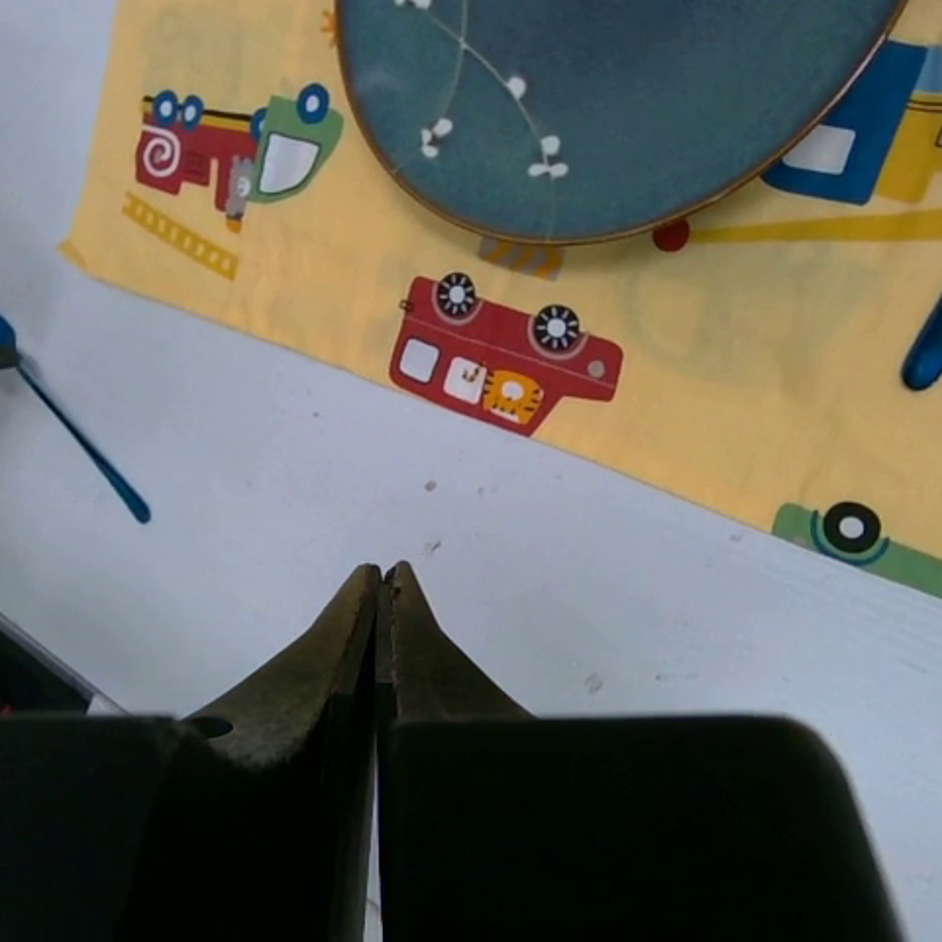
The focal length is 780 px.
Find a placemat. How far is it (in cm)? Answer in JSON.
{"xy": [715, 354], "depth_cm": 28.4}
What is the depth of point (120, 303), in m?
0.438
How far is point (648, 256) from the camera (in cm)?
29.3
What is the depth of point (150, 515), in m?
0.439
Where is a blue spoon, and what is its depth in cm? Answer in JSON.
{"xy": [933, 348], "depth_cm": 25.1}
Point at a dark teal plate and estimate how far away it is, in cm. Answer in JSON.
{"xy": [536, 118], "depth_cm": 30.0}
